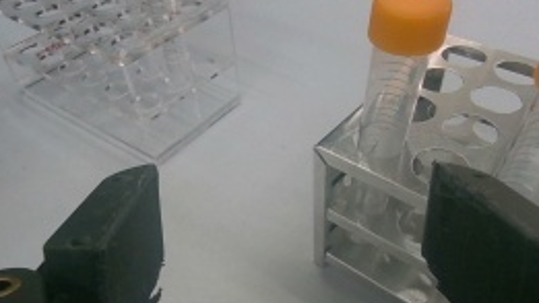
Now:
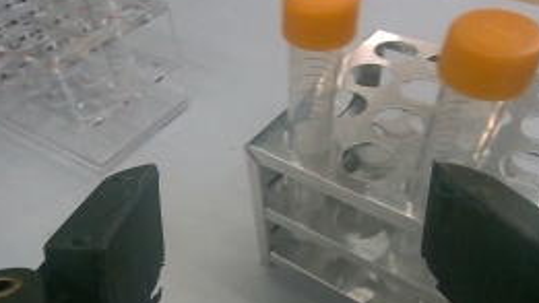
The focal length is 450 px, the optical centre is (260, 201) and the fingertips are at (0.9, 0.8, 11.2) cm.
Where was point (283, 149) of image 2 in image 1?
[353, 151]
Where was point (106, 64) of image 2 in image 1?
[162, 59]
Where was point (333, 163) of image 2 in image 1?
[403, 167]
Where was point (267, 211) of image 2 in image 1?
[327, 211]
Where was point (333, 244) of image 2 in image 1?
[390, 245]
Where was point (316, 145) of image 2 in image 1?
[388, 149]
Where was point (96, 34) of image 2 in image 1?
[159, 29]
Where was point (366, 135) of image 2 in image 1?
[436, 140]
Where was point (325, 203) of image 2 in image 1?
[388, 204]
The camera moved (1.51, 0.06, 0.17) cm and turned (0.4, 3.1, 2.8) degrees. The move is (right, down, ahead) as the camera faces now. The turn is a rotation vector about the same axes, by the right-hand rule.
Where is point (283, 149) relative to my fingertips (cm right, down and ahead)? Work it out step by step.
Same point in image 1: (353, 151)
Lens distortion: small
Without the rotation = (353, 151) rotated by (-0.4, -3.1, -2.8) degrees = (325, 151)
Disparity in x = 325 − 283 = 42 px
Pixels from centre = 325 − 260 = 65 px
Depth = (focal length × move right − pixels from centre × move ahead) / disparity = (450 × 1.51 − 65 × 0.17) / 42 = (679.5 − 11.05) / 42 = 668.45 / 42 = 15.9 cm
Right of the camera = (x − centre x) × depth / focal length = (283 − 260) × 15.9 / 450 = 0.8 cm
Down from the camera = (y − centre y) × depth / focal length = (149 − 201) × 15.9 / 450 = -1.8 cm
From the fingertips = (right, down, depth) − fingertips = (0.8, -1.8, 15.9) − (0.9, 0.8, 11.2) = (-0.1, -2.6, 4.7) cm
Between the fingers? no
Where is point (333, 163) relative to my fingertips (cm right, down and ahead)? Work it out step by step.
Same point in image 1: (403, 167)
Lens distortion: small
Without the rotation = (403, 167) rotated by (-0.4, -3.1, -2.8) degrees = (375, 164)
Disparity in x = 375 − 333 = 42 px
Pixels from centre = 375 − 260 = 115 px
Depth = (focal length × move right − pixels from centre × move ahead) / disparity = (450 × 1.51 − 115 × 0.17) / 42 = (679.5 − 19.55) / 42 = 659.95 / 42 = 15.7 cm
Right of the camera = (x − centre x) × depth / focal length = (333 − 260) × 15.7 / 450 = 2.5 cm
Down from the camera = (y − centre y) × depth / focal length = (163 − 201) × 15.7 / 450 = -1.3 cm
From the fingertips = (right, down, depth) − fingertips = (2.5, -1.3, 15.7) − (0.9, 0.8, 11.2) = (1.6, -2.1, 4.5) cm
Between the fingers? no
